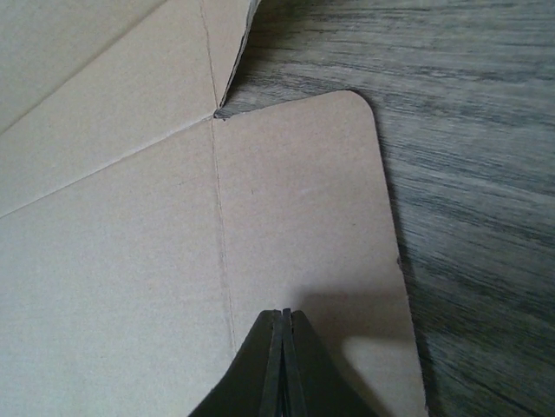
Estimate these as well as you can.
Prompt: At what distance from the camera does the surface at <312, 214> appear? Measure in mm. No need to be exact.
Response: 100

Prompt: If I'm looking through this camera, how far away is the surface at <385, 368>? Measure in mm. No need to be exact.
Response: 86

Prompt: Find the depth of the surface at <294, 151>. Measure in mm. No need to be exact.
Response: 105

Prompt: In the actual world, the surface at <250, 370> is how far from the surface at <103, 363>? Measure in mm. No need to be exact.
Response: 122

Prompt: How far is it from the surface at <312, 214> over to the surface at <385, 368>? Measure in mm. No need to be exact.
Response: 45

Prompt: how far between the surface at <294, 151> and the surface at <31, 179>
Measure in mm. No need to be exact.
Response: 188

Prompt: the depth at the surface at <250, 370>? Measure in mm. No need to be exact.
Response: 62

